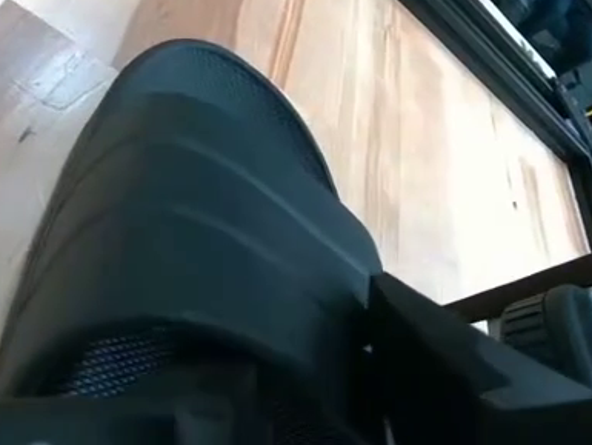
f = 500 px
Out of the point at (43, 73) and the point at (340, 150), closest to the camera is the point at (43, 73).
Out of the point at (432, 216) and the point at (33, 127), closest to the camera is the point at (33, 127).
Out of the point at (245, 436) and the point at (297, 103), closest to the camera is the point at (245, 436).
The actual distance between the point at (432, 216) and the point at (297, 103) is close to 95 millimetres.
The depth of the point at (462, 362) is 68 millimetres.
